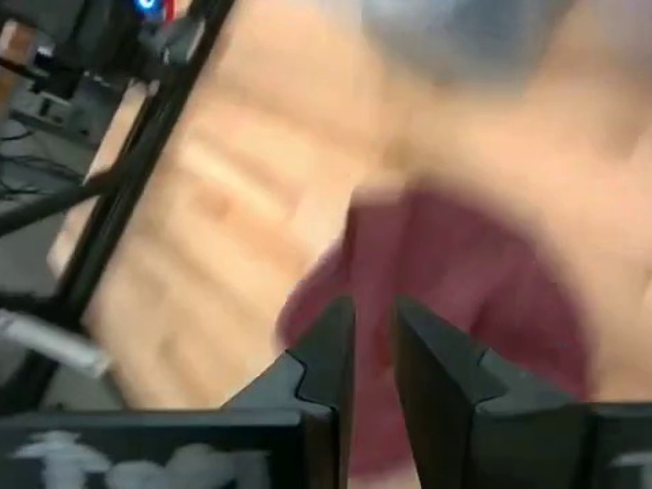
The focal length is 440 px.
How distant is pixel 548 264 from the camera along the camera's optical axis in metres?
0.29

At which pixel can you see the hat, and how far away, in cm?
(476, 272), 31.4 cm

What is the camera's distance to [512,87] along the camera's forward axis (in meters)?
0.33

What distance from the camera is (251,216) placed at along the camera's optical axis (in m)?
0.47

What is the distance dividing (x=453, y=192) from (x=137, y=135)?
18.79 inches

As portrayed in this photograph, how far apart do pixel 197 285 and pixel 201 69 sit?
0.30 m

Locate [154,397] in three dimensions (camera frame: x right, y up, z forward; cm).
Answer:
(-19.3, -17.2, 50.2)

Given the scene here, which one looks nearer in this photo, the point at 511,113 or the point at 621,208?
the point at 621,208

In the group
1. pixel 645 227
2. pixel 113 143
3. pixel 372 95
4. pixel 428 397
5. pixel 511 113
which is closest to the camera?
pixel 428 397

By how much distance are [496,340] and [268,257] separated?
23.4 cm

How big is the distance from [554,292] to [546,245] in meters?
0.03

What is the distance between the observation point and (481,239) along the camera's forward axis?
0.32m

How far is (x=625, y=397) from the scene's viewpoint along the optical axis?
252mm

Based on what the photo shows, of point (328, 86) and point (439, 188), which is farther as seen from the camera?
point (328, 86)

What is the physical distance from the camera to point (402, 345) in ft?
0.30

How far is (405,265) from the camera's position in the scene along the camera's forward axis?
338mm

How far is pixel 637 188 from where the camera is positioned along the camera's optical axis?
27.1 cm

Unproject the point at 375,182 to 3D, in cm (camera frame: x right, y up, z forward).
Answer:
(4.4, 5.5, 39.0)
